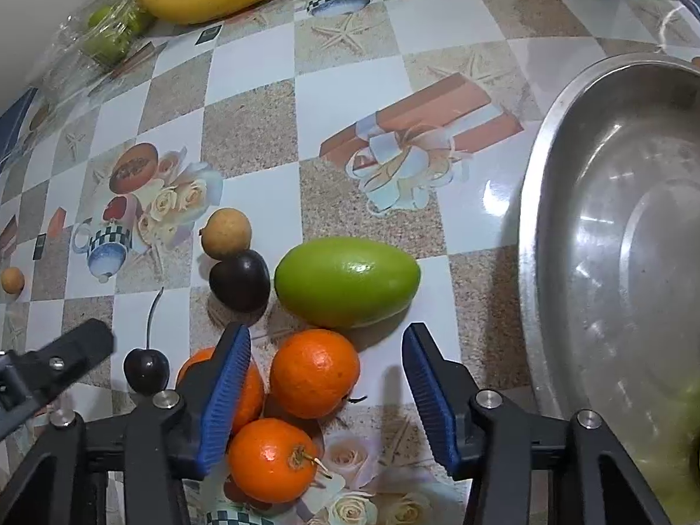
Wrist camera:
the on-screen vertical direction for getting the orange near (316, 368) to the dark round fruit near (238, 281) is up
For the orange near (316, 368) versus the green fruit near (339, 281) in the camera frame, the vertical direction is down.
